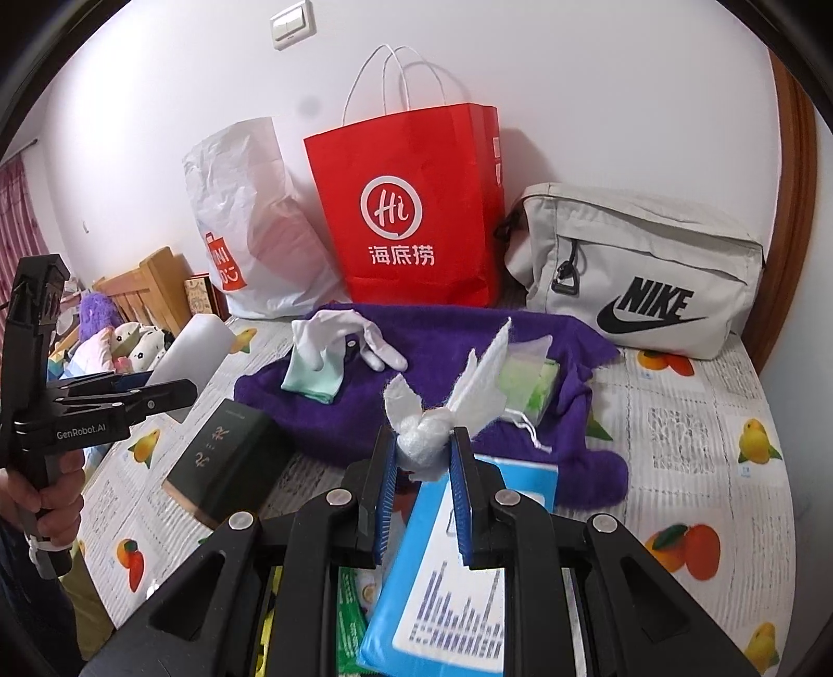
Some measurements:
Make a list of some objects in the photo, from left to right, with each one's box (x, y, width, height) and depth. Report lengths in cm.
dark green box: [163, 399, 131, 130], 22.6 cm
white plastic bag: [183, 118, 162, 201], 40.8 cm
purple towel: [235, 304, 393, 205], 39.0 cm
white glove: [292, 309, 116, 63], 32.0 cm
red paper bag: [305, 103, 199, 204], 34.8 cm
green plastic packet: [497, 335, 62, 92], 27.6 cm
beige Nike bag: [507, 183, 256, 176], 27.9 cm

